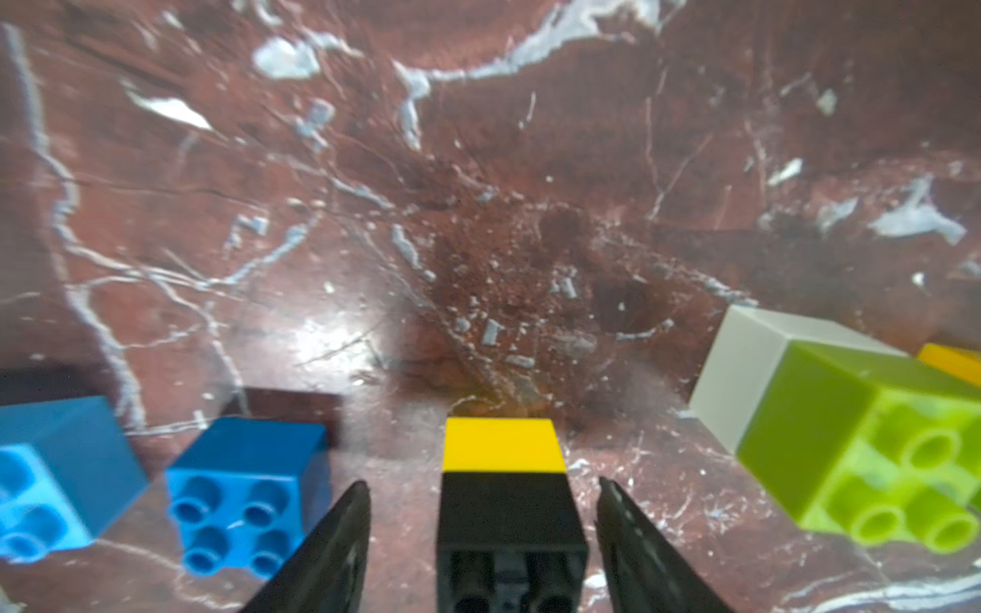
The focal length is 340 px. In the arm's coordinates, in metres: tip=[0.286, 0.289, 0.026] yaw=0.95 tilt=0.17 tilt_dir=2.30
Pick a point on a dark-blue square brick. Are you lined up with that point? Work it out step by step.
Dark-blue square brick: pixel (243, 493)
Where the gripper would land: (483, 456)
Offset right in the image ~ -0.061 m
Offset up in the image ~ 0.007 m, ignoring height (the point only appears below the landing spot because of the viewpoint)
Image right, in the arm's axes = (cos(yaw), sin(yaw)) = (cos(0.95), sin(0.95)) = (0.582, 0.813)
Image up, in the arm's axes = (-sin(yaw), cos(yaw)) = (-0.813, 0.582)
Move = offset right * image right + offset up * image up = -0.061 * (0.582, 0.813) + 0.007 * (-0.813, 0.582) = (-0.041, -0.046) m
Goal = tip + move = (0.286, 0.289) + (-0.041, -0.046) = (0.245, 0.243) m
Length of the move = sqrt((-0.041)**2 + (-0.046)**2) = 0.062 m
Lined up (within 0.02 m)? 0.062 >= 0.02, so no
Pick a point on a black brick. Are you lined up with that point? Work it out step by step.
Black brick: pixel (509, 510)
Where the gripper would land: (483, 456)
Offset right in the image ~ 0.005 m
Offset up in the image ~ 0.014 m, ignoring height (the point only appears below the landing spot because of the viewpoint)
Image right, in the arm's axes = (cos(yaw), sin(yaw)) = (cos(0.95), sin(0.95)) = (0.582, 0.813)
Image up, in the arm's axes = (-sin(yaw), cos(yaw)) = (-0.813, 0.582)
Move = offset right * image right + offset up * image up = 0.005 * (0.582, 0.813) + 0.014 * (-0.813, 0.582) = (-0.008, 0.012) m
Goal = tip + move = (0.286, 0.289) + (-0.008, 0.012) = (0.278, 0.301) m
Length of the move = sqrt((-0.008)**2 + 0.012**2) = 0.014 m
Lined up (within 0.02 m)? 0.014 < 0.02, so yes
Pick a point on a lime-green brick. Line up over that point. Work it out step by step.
Lime-green brick: pixel (860, 425)
Where the gripper would land: (483, 456)
Offset right in the image ~ 0.067 m
Offset up in the image ~ 0.039 m
Image right, in the arm's axes = (cos(yaw), sin(yaw)) = (cos(0.95), sin(0.95)) = (0.582, 0.813)
Image up, in the arm's axes = (-sin(yaw), cos(yaw)) = (-0.813, 0.582)
Move = offset right * image right + offset up * image up = 0.067 * (0.582, 0.813) + 0.039 * (-0.813, 0.582) = (0.007, 0.077) m
Goal = tip + move = (0.286, 0.289) + (0.007, 0.077) = (0.293, 0.366) m
Length of the move = sqrt(0.007**2 + 0.077**2) = 0.077 m
Already lined up (within 0.02 m)? 0.077 >= 0.02, so no
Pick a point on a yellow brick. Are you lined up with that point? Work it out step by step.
Yellow brick: pixel (501, 443)
Where the gripper would land: (483, 456)
Offset right in the image ~ 0.004 m
Offset up in the image ~ 0.017 m
Image right, in the arm's axes = (cos(yaw), sin(yaw)) = (cos(0.95), sin(0.95)) = (0.582, 0.813)
Image up, in the arm's axes = (-sin(yaw), cos(yaw)) = (-0.813, 0.582)
Move = offset right * image right + offset up * image up = 0.004 * (0.582, 0.813) + 0.017 * (-0.813, 0.582) = (-0.011, 0.013) m
Goal = tip + move = (0.286, 0.289) + (-0.011, 0.013) = (0.275, 0.302) m
Length of the move = sqrt((-0.011)**2 + 0.013**2) = 0.017 m
Lined up (within 0.02 m)? 0.017 < 0.02, so yes
